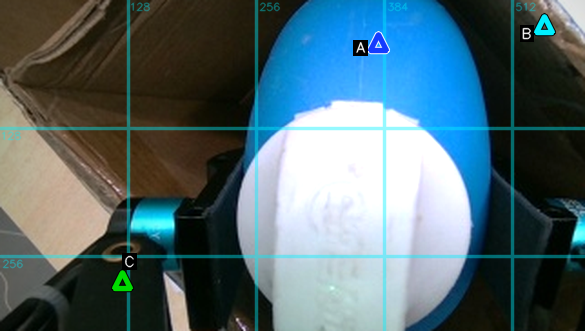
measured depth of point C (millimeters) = 64
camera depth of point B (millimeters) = 73
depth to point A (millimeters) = 79
